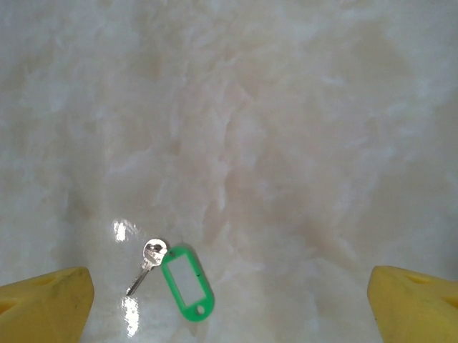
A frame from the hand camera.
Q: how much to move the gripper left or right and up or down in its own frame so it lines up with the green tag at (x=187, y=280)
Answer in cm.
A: Left: 2.8 cm, down: 7.0 cm
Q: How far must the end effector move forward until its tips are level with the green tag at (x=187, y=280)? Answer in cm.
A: 6.7 cm
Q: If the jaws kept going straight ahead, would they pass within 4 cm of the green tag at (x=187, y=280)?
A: No
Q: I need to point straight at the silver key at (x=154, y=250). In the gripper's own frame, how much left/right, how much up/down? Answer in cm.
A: Left: 5.1 cm, down: 5.9 cm
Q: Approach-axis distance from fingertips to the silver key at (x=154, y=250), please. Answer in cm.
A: 8.3 cm
